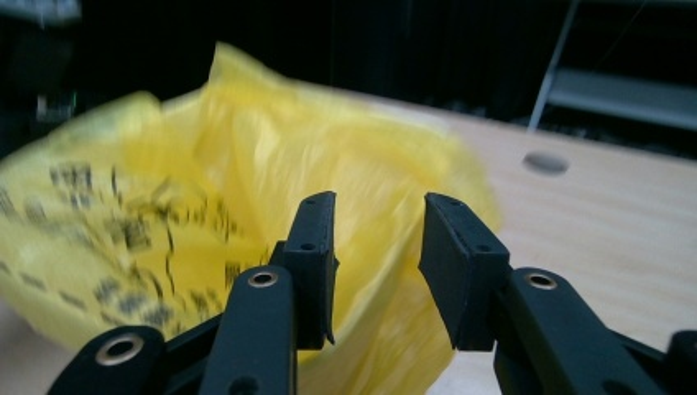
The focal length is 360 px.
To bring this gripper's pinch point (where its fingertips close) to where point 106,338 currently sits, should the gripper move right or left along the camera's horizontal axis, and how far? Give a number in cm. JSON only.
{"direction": "left", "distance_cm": 4.7}

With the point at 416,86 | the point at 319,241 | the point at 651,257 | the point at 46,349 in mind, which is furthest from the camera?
the point at 416,86

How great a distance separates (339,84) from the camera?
1.563 m

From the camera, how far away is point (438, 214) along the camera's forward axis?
0.093 metres

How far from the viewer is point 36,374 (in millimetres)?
223

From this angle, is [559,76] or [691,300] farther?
[559,76]

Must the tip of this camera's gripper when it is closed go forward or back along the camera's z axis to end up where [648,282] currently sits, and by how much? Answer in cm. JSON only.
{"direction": "forward", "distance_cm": 16.8}

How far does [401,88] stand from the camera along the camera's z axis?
67.84 inches

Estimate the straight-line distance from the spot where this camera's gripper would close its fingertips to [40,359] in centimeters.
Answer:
26.0

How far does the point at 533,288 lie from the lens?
65 mm

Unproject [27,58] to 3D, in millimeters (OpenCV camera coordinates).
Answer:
(-166, -72, 184)

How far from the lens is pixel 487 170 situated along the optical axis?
1.368 feet

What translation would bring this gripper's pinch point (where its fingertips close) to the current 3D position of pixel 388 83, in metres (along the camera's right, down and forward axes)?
(0.172, -0.511, 1.466)

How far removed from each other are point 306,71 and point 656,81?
148.3 centimetres

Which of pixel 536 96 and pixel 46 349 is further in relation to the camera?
pixel 536 96

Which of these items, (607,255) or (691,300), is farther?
(607,255)

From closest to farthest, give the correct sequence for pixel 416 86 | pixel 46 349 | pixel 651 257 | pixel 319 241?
1. pixel 319 241
2. pixel 46 349
3. pixel 651 257
4. pixel 416 86

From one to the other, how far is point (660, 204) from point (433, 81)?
189.6 centimetres

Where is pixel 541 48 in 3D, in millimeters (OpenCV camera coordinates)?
(918, -705, 1681)

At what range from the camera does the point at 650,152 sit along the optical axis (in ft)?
5.584

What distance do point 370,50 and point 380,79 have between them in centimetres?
13.3

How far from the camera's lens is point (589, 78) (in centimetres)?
155.6

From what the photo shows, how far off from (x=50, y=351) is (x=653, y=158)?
62.9cm

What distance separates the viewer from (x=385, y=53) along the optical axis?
4.953ft

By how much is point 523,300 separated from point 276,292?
1.71 inches

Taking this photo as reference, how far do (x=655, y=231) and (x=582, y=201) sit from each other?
63 mm

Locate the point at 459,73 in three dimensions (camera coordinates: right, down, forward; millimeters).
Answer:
(641, -712, 2046)
